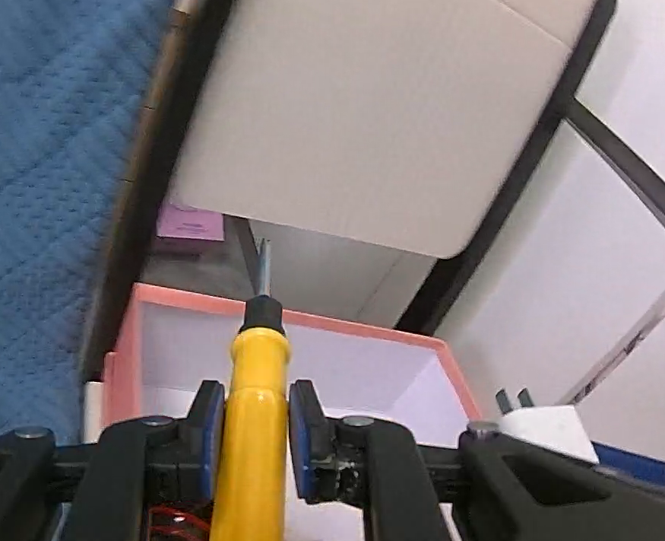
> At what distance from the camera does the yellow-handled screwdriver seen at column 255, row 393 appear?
Roughly 146 mm.
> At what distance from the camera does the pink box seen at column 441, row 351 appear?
Roughly 563 mm.
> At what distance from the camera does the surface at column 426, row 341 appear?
Roughly 560 mm.
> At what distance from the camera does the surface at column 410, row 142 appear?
Roughly 461 mm.
